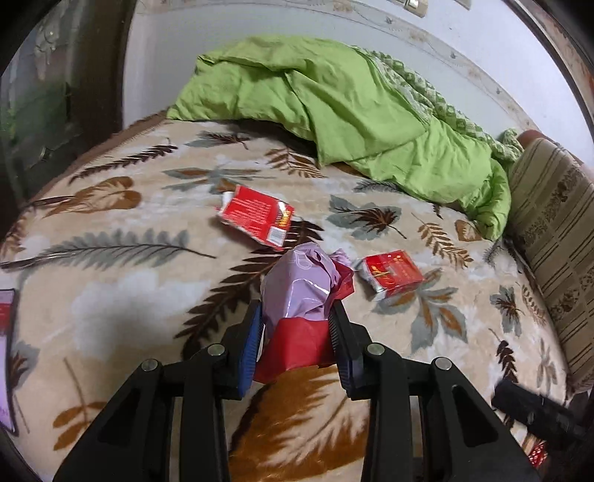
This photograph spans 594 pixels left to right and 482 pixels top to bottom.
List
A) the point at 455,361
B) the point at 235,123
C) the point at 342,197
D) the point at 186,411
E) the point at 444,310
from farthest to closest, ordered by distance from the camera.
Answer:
the point at 235,123, the point at 342,197, the point at 444,310, the point at 455,361, the point at 186,411

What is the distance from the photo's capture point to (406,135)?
1.590 ft

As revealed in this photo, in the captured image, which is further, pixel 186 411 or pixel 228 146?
pixel 228 146

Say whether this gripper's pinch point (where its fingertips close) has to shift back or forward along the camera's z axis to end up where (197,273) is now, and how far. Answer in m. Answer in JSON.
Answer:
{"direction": "forward", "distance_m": 0.075}

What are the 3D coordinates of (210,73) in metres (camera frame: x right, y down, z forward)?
(-0.236, -0.479, 0.462)

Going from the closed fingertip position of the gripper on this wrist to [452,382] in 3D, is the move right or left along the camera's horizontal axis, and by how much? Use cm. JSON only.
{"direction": "right", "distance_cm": 5.1}

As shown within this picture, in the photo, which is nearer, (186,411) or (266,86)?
(186,411)

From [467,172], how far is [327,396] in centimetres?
66.2

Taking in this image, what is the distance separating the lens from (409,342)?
211mm

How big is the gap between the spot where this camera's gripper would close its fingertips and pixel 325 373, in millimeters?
83

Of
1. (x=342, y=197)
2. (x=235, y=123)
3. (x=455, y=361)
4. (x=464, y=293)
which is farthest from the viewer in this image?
(x=235, y=123)

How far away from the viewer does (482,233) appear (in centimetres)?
51.6

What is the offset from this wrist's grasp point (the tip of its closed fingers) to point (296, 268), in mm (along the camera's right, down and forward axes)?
(1, -24, -21)

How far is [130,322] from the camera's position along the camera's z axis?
14.6 cm

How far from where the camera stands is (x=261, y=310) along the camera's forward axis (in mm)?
106

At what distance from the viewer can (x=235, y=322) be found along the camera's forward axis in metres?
0.182

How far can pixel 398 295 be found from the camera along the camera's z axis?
0.856 feet

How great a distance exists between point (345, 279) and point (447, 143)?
651 mm

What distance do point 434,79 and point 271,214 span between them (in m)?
0.898

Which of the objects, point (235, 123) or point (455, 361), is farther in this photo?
point (235, 123)

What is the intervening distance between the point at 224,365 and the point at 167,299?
5.38 inches

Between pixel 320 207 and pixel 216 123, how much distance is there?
0.385 metres

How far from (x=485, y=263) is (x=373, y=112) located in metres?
0.438

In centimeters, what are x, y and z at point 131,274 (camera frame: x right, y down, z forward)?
(-16.0, 2.7, 17.8)

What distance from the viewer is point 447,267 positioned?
0.333 meters

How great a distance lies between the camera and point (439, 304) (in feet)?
0.869

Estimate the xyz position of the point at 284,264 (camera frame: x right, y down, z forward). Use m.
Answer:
(-0.006, 0.009, 0.114)
